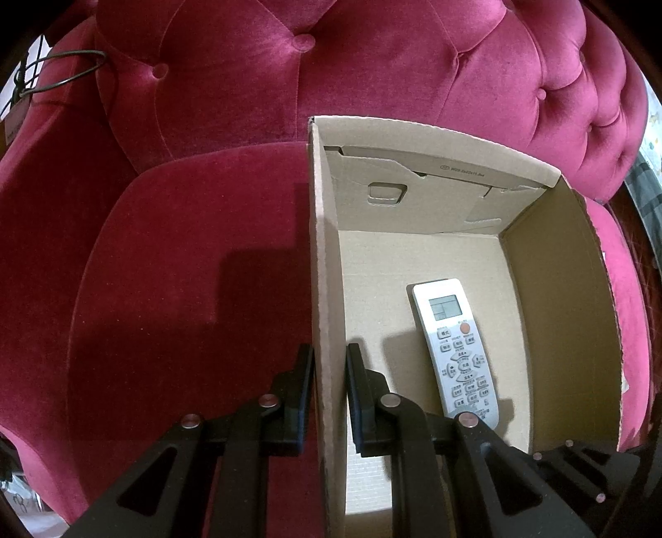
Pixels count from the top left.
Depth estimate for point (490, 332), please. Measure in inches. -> 7.8 inches.
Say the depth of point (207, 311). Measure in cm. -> 19.6 centimetres.
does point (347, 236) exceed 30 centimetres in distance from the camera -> No.
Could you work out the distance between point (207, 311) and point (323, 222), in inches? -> 5.8 inches.
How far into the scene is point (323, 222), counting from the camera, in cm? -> 9.9 centimetres.
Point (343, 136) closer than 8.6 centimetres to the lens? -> No.
